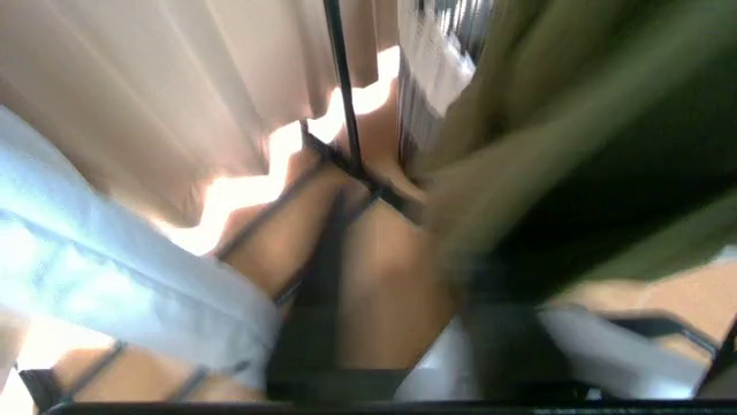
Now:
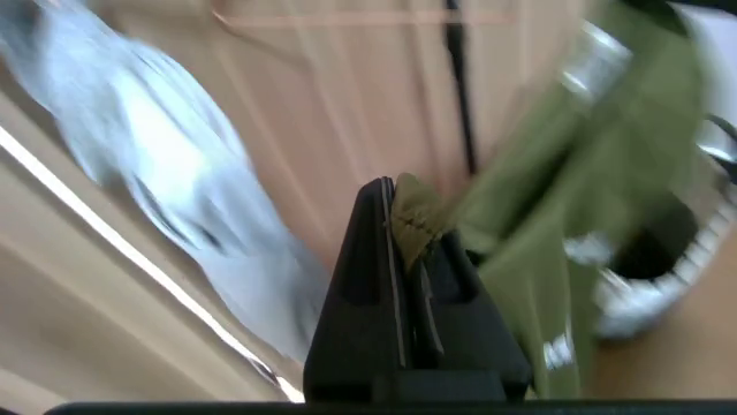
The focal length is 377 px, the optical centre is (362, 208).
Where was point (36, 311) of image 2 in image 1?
out of view
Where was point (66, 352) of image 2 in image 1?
out of view
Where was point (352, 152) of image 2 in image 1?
out of view
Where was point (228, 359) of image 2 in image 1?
out of view
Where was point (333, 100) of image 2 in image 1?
out of view
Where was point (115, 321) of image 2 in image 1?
out of view
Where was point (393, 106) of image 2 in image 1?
out of view
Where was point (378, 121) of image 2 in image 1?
out of view
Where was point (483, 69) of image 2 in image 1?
out of view
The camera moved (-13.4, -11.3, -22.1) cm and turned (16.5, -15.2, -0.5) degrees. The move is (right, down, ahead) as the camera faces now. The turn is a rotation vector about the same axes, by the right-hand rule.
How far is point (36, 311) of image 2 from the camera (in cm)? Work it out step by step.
Match in image 1: out of view, so can't triangulate
Depth by eye ~ 55.3 cm
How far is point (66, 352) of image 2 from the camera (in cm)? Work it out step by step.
Match in image 1: out of view, so can't triangulate
Depth by eye ~ 60.3 cm
